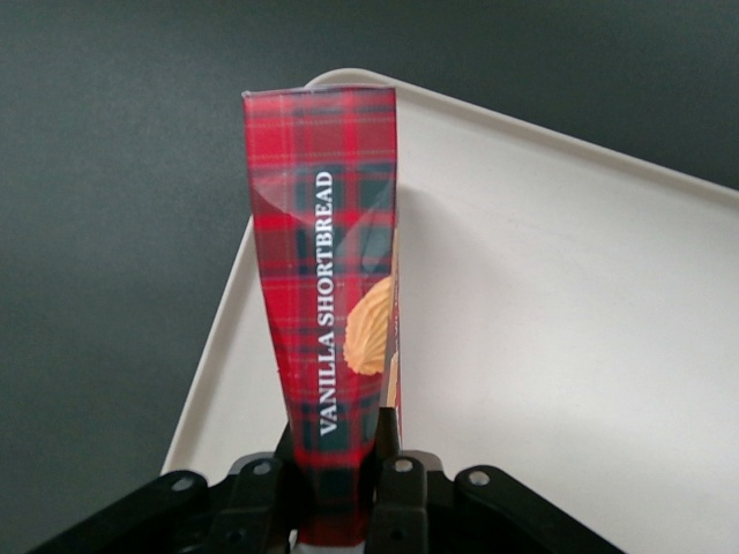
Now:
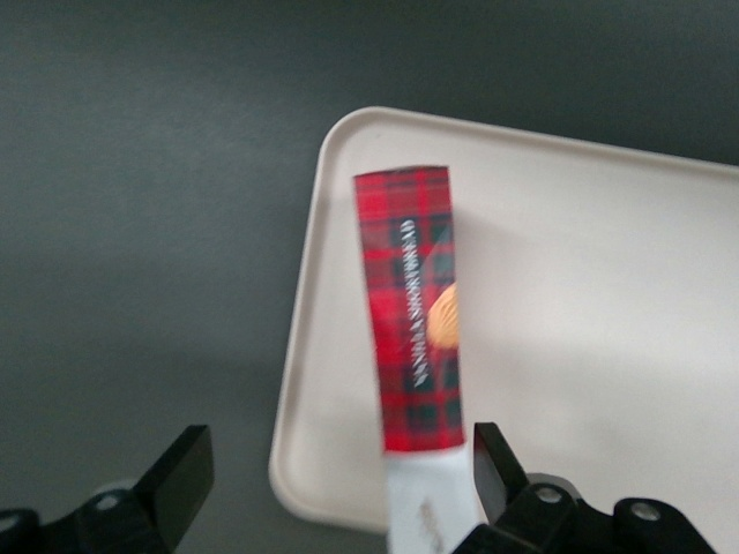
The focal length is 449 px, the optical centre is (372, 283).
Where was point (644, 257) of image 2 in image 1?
[653, 294]
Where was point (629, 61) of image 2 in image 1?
[645, 65]
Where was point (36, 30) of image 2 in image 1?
out of view
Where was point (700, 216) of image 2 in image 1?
[722, 251]
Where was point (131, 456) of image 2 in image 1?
out of view
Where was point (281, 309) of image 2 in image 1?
[201, 309]
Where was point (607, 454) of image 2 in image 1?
hidden
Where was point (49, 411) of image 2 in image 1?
out of view
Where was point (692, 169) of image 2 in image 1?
[714, 194]
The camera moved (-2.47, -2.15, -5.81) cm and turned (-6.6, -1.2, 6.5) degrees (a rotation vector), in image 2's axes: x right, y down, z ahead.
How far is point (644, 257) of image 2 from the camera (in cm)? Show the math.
In image 1: (653, 294)
Lens distortion: small
Without the rotation = (653, 294) rotated by (6.6, 1.2, -6.5) degrees = (665, 209)
Parallax in y = 209 - 257 = -48 px
Pixels from centre = 209 - 283 = -74 px
Depth = (focal length × move down - pixels from centre × move ahead) / parallax = (449 × (-2.15) - (-74) × (-5.81)) / (-48) = (-965.35 - 429.94) / (-48) = -1395.29 / (-48) = 29.1 cm
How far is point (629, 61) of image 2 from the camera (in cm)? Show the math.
In image 1: (645, 65)
Lens distortion: small
Without the rotation = (645, 65) rotated by (6.6, 1.2, -6.5) degrees = (646, -40)
Parallax in y = -40 - 61 = -101 px
Pixels from centre = -40 - 283 = -323 px
Depth = (focal length × move down - pixels from centre × move ahead) / parallax = (449 × (-2.15) - (-323) × (-5.81)) / (-101) = (-965.35 - 1876.63) / (-101) = -2841.98 / (-101) = 28.1 cm
